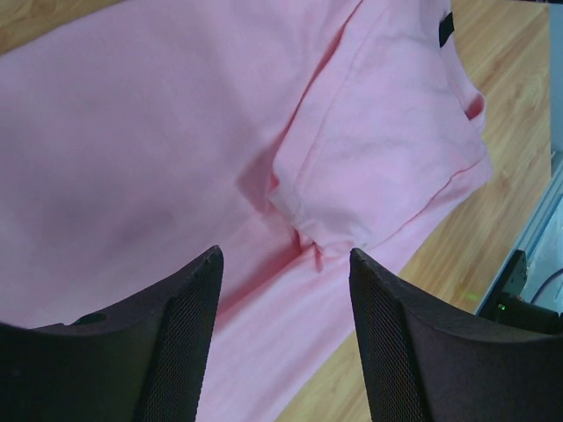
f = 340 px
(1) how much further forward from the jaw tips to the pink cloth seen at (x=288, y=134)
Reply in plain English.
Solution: The pink cloth seen at (x=288, y=134) lies ahead of the gripper tips, along the gripper axis, by 2.9 in.
